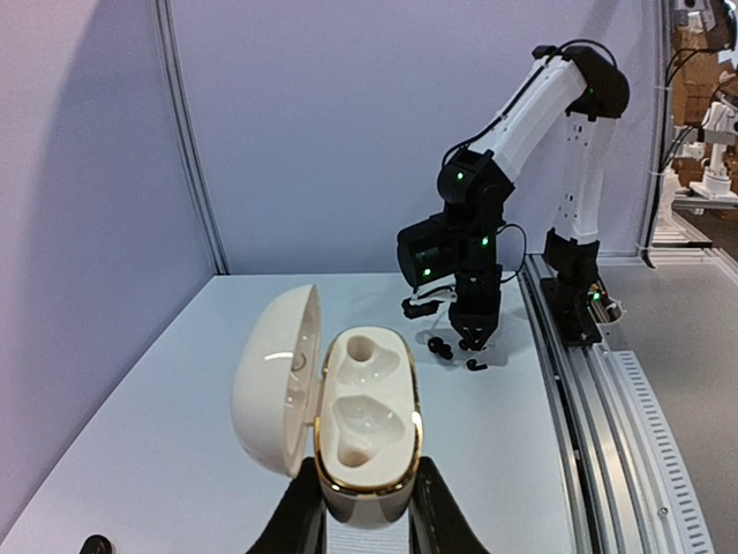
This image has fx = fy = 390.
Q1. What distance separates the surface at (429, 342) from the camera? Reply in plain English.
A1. The camera depth at the surface at (429, 342) is 60.5 cm.

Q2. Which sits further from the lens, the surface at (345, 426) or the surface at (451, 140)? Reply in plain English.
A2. Comparing the surface at (345, 426) and the surface at (451, 140), the more distant object is the surface at (451, 140).

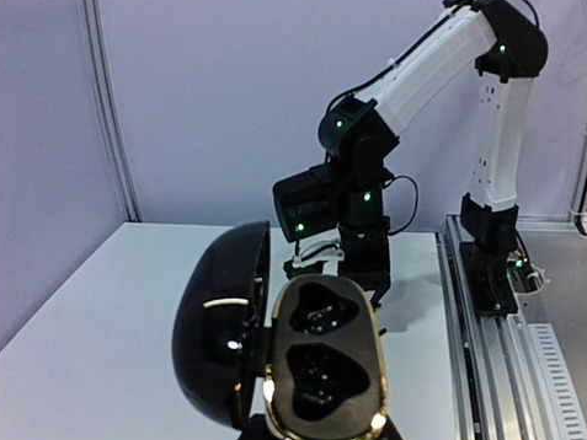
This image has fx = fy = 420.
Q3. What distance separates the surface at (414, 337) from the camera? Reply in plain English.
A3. The camera depth at the surface at (414, 337) is 55.8 cm.

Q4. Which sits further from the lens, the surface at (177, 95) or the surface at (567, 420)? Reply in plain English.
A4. Comparing the surface at (177, 95) and the surface at (567, 420), the more distant object is the surface at (177, 95).

